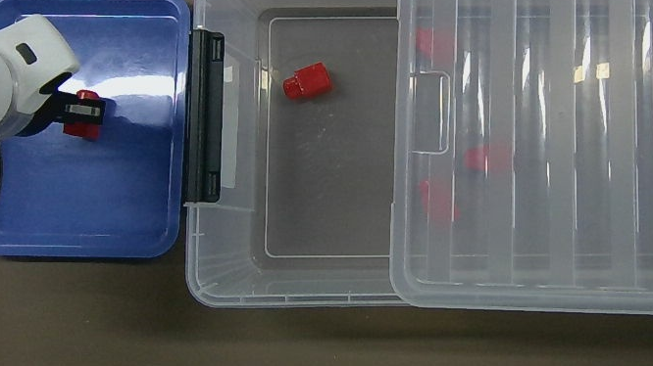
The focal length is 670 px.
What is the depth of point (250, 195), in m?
0.84
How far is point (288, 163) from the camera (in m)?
0.85
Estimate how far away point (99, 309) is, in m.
0.82
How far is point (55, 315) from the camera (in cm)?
82.9
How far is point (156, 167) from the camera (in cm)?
84.5
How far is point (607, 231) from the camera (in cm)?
66.3
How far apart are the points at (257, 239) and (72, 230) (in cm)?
23.2
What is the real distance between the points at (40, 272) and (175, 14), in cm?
36.3
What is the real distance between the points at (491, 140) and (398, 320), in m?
0.29
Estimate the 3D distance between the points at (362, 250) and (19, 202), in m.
0.44
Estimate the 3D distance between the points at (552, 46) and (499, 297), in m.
0.26
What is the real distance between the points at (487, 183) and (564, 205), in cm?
7.9
